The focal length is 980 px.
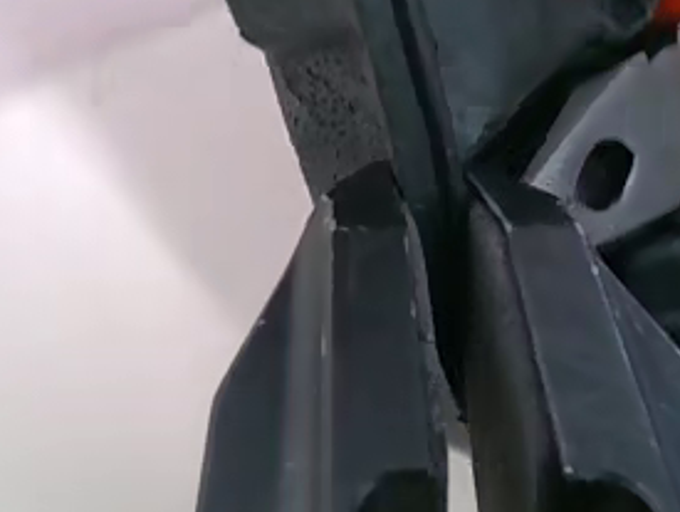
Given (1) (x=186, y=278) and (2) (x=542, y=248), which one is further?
(1) (x=186, y=278)

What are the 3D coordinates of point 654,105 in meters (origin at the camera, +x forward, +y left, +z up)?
(0.120, -0.039, 0.019)

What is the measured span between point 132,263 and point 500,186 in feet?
0.358

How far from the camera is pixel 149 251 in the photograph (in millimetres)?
188

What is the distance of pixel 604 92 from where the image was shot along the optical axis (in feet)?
0.377

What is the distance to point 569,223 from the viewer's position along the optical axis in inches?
3.24

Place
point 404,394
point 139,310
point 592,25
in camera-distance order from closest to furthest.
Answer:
1. point 404,394
2. point 592,25
3. point 139,310

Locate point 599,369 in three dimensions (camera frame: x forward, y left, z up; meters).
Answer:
(0.069, -0.018, -0.008)

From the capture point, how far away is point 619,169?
0.393 feet

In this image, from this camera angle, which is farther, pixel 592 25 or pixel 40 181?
pixel 40 181

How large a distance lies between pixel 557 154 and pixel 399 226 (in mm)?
37

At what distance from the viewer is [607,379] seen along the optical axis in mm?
68

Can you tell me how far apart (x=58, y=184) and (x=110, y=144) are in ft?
0.050

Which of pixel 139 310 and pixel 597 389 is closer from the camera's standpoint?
pixel 597 389

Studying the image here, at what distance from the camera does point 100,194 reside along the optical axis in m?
0.197

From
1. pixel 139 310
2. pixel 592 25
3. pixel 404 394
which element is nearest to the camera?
pixel 404 394

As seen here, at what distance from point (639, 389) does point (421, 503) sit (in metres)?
0.017

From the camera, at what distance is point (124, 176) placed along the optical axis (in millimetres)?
201

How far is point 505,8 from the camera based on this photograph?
0.108 m

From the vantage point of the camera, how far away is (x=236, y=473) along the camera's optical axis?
0.063 meters

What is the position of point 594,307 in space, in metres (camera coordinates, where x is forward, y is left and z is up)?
(0.073, -0.019, -0.004)

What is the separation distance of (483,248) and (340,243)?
0.043 feet

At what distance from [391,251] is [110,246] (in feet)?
0.395
